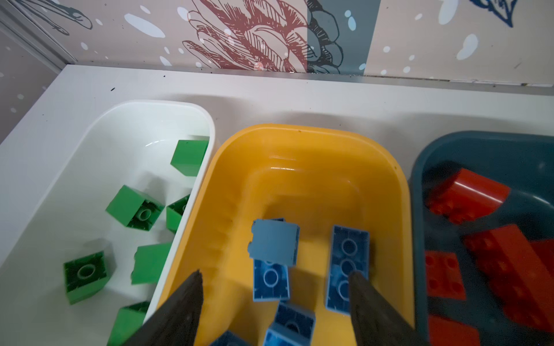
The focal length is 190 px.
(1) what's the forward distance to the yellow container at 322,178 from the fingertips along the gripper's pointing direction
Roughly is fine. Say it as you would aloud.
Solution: thirteen centimetres
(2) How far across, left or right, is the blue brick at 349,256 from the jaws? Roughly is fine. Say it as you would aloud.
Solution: right seven centimetres
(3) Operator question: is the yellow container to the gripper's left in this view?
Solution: no
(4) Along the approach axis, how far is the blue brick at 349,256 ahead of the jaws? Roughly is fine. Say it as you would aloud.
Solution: six centimetres
